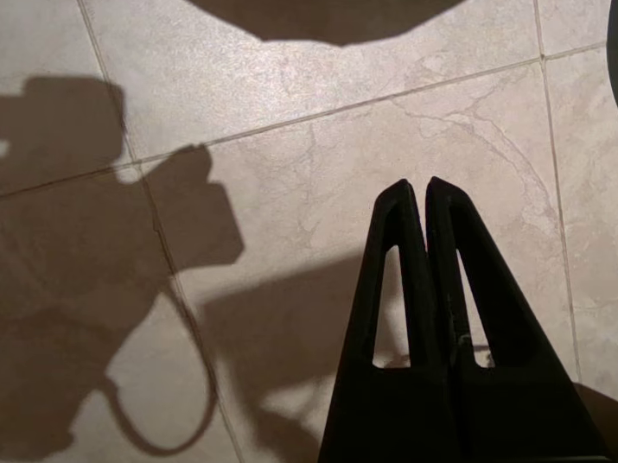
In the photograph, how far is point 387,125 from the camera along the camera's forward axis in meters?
0.397

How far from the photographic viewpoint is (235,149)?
37.9 cm

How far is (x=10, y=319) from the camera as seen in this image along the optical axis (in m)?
0.376

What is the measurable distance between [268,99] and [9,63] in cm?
14.9

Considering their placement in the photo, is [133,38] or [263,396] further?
[263,396]

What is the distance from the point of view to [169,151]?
1.216ft

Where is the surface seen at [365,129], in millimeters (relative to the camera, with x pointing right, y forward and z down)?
(39, 395, -73)

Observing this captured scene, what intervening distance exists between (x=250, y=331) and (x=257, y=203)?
0.095 metres

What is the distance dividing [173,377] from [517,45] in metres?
0.349

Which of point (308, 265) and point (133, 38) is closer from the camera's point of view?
point (133, 38)

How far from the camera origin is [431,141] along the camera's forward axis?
1.338 feet

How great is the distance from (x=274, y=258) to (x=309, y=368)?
94 millimetres

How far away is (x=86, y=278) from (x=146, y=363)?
72 millimetres

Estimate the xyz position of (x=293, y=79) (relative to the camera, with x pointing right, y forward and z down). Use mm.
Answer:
(-11, 376, -102)

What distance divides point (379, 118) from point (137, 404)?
26.4cm

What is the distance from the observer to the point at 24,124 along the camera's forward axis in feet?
1.146

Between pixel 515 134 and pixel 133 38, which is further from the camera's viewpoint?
pixel 515 134

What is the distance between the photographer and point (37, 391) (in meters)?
0.392

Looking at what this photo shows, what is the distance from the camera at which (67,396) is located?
1.302ft

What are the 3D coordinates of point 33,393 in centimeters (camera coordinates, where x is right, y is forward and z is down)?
(-18.1, 39.2, 10.7)

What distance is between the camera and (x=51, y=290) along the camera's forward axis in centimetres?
37.7
